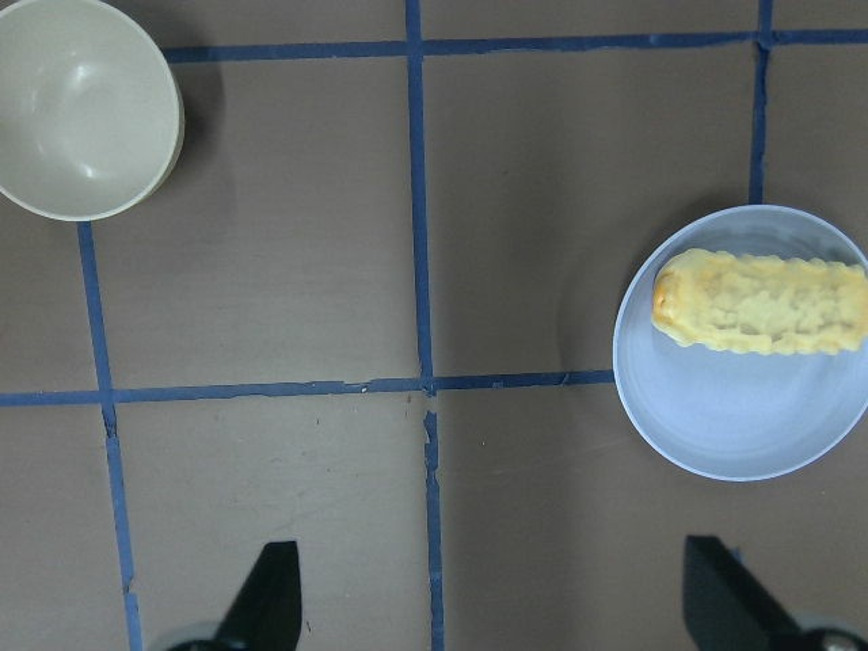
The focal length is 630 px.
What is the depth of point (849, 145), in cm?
45.3
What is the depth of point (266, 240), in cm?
45.4
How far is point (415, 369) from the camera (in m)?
0.470
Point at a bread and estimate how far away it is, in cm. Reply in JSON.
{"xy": [746, 304], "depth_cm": 42.0}
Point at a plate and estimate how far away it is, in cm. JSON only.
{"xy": [734, 417], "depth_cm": 47.8}
